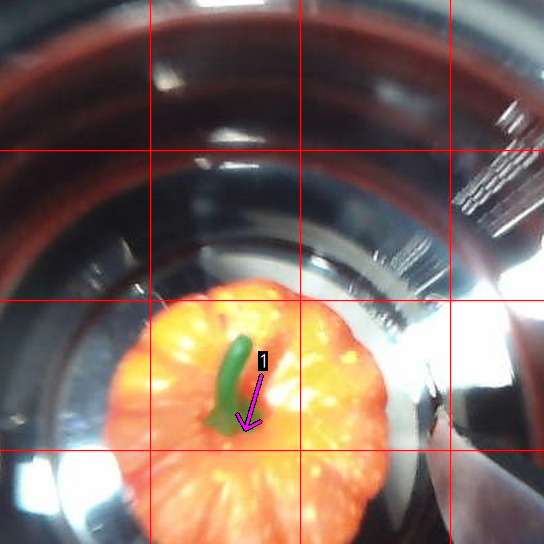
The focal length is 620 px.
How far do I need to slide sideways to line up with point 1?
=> Right by 0.3 inches
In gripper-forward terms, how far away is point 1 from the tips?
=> About 0.3 inches
